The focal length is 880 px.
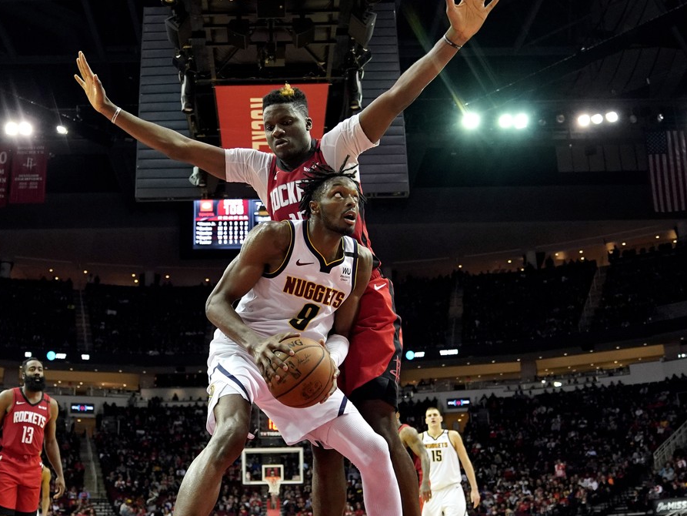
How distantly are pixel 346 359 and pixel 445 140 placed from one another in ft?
78.9

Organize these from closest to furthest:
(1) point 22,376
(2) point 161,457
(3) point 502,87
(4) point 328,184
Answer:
(4) point 328,184
(1) point 22,376
(3) point 502,87
(2) point 161,457

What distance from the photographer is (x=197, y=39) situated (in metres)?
10.2

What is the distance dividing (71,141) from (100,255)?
9.93 meters

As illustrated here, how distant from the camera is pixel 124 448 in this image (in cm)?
3070

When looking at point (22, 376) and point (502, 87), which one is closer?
point (22, 376)

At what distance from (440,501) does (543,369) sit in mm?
29033

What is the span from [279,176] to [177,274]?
3488 centimetres

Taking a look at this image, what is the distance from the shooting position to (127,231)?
35.2 meters

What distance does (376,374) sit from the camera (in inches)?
157

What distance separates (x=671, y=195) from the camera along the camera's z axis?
2458 centimetres

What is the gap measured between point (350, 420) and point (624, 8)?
24.1m

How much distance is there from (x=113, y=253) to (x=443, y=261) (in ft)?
46.7

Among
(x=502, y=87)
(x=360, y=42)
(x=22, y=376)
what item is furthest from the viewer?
(x=502, y=87)

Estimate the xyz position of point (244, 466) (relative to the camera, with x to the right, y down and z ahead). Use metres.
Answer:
(-2.11, 4.43, 18.47)

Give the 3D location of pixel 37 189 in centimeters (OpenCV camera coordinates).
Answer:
(-812, -181, 2269)

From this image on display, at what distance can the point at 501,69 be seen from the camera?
28044 millimetres

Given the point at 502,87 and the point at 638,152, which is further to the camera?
the point at 638,152

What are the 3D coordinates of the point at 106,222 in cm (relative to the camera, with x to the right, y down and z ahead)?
(-950, -144, 3450)

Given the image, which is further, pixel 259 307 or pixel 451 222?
pixel 451 222

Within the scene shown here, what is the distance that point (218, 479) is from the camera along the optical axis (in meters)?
3.23

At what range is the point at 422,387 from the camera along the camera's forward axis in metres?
36.8

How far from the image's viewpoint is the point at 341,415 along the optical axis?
11.5 ft
